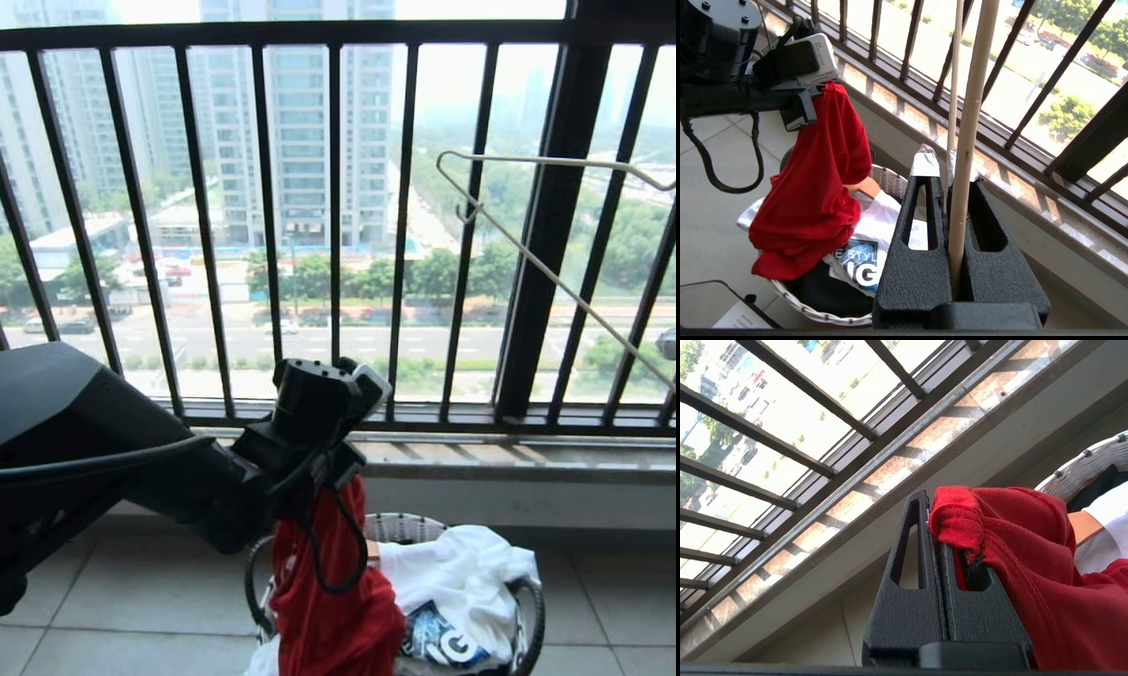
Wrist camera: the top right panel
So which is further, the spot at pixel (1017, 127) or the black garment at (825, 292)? spot at pixel (1017, 127)
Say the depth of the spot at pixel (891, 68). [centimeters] 95.7
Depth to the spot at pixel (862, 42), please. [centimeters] 100.6
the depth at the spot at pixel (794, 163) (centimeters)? 50.4
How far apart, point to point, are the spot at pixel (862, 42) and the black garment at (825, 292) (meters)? 0.778
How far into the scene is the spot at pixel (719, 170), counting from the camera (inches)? 41.3
